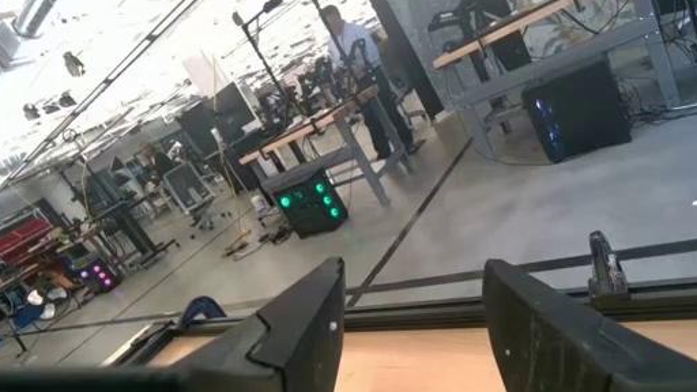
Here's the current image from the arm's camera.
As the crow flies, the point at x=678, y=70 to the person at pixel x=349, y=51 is two hundred twenty-eight centimetres.
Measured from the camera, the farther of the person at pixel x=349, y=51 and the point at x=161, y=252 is the point at x=161, y=252.
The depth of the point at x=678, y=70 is two hundred seventy-two centimetres.
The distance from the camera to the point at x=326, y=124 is three hundred twenty-five centimetres.
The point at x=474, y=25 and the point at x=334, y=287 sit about two hundred eighty-eight centimetres from each other.
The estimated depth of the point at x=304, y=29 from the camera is three hundred fifty-three centimetres.
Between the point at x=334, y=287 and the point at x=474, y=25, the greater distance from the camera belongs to the point at x=474, y=25.
